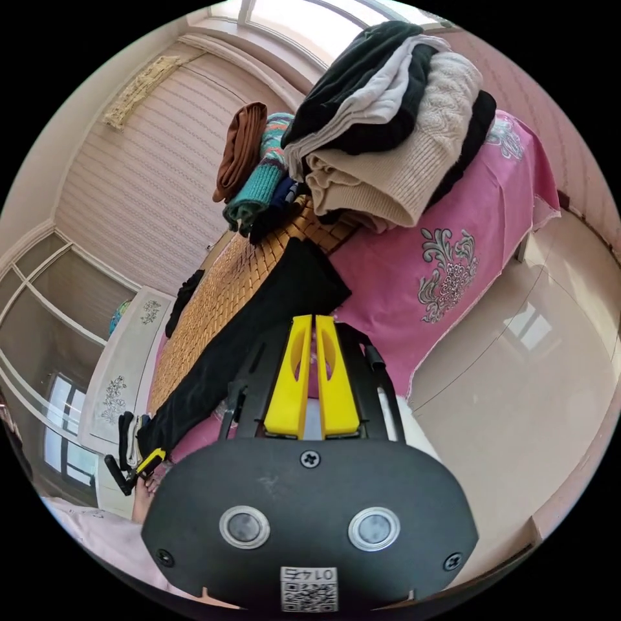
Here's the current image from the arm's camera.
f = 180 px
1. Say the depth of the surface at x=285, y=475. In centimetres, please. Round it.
Around 4cm
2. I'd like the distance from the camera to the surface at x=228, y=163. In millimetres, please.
Around 278mm
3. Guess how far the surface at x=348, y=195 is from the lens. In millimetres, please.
Around 150mm
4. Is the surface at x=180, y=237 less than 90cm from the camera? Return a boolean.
False
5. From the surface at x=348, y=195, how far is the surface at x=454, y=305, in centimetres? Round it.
Around 22cm
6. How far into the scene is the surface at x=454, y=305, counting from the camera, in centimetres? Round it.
Around 23cm
